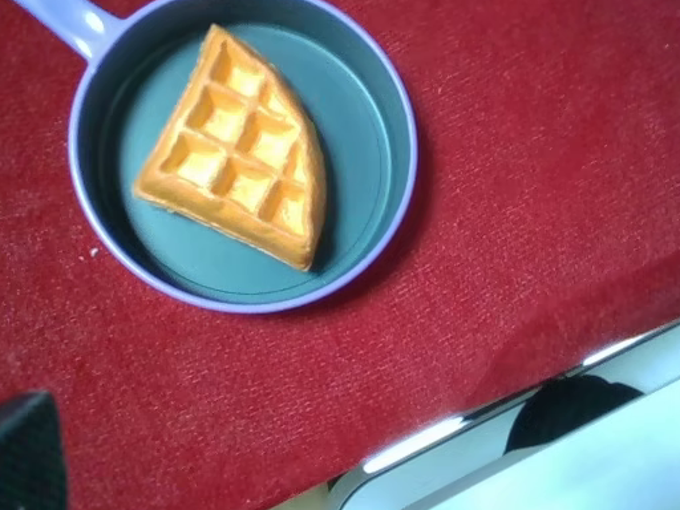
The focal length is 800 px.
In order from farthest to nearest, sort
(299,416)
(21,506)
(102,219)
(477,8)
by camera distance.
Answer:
(477,8) > (299,416) > (102,219) > (21,506)

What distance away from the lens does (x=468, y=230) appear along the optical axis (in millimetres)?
383

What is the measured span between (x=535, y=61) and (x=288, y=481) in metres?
0.233

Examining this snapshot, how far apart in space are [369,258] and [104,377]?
0.417 ft

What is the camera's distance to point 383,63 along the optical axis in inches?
13.85

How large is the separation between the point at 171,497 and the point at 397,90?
200mm

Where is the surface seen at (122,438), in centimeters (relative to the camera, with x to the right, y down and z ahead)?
(-9.3, 7.9, 35.3)

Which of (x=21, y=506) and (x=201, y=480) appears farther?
(x=201, y=480)

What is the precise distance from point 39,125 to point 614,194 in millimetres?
272

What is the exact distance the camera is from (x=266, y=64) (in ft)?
1.136

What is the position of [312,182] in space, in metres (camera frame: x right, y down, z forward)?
(-0.011, -0.030, 0.337)

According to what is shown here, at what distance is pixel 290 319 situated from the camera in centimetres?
36.8

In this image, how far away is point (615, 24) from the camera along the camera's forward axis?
40.6 centimetres

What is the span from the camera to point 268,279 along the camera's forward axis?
1.192 feet

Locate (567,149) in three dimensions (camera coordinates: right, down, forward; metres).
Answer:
(0.113, -0.052, 0.395)

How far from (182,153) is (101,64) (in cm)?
4.9

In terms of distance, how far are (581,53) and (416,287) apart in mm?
147

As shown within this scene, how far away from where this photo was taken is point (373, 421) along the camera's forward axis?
36.5 cm

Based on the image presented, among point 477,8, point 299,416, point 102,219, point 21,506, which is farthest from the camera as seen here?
point 477,8

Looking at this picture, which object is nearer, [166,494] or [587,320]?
[166,494]

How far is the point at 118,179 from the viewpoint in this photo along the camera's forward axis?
36.6cm

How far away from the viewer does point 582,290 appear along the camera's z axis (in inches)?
15.17

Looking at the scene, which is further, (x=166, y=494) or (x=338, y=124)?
(x=338, y=124)
